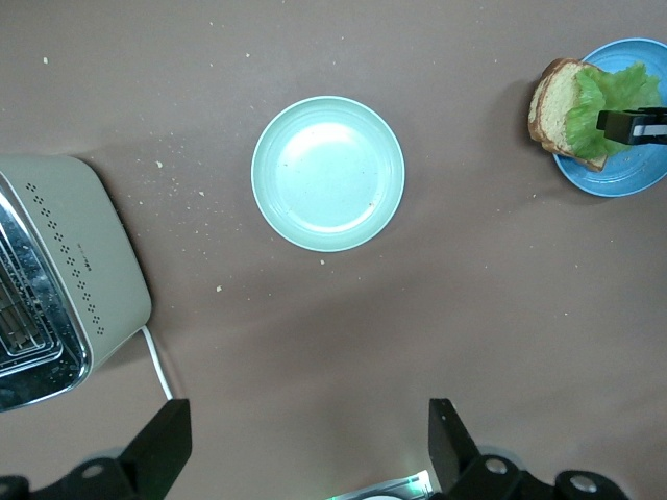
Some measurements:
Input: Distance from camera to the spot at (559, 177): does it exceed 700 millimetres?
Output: No
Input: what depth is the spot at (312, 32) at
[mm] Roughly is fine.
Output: Around 503 millimetres
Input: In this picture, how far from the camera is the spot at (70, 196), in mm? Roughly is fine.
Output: Around 438 millimetres
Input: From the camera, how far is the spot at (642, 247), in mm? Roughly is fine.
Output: Around 589 millimetres
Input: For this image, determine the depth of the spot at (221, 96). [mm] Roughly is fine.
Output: Around 514 millimetres
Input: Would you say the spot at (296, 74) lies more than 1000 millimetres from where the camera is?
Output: No
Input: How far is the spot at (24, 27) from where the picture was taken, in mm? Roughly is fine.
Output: Around 485 millimetres
